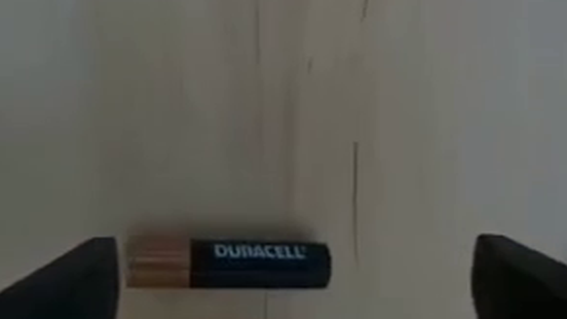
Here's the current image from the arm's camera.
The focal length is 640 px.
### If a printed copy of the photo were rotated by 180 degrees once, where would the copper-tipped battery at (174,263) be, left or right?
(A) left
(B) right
(B)

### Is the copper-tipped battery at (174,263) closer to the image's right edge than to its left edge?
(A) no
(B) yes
(A)

